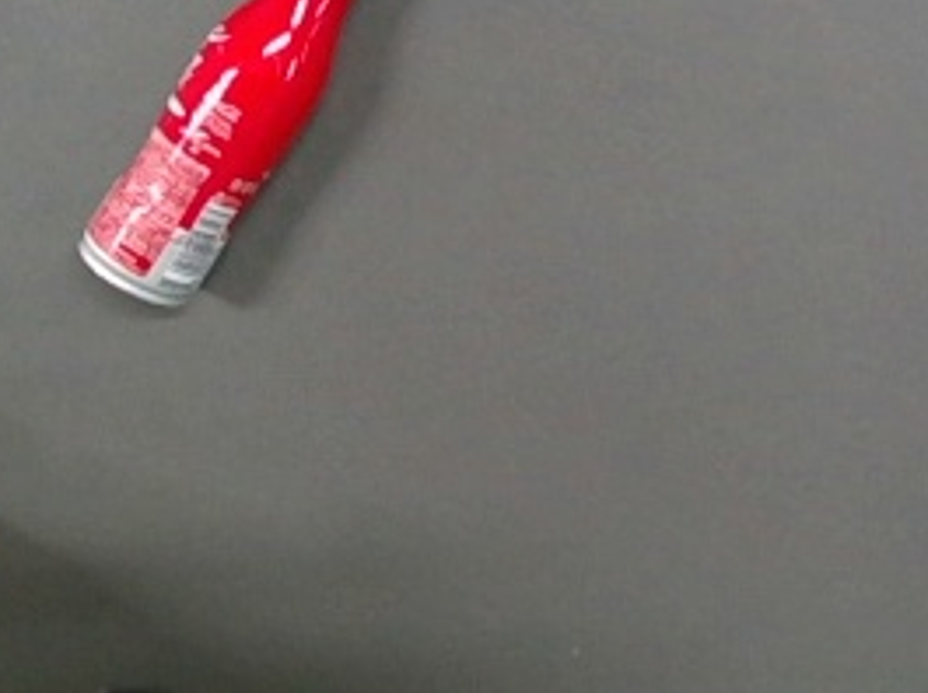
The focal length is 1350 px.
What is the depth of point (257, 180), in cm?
57.2
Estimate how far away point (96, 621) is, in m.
0.626
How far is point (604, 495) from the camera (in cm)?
61.7
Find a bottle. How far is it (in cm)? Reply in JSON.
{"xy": [243, 106], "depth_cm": 55.0}
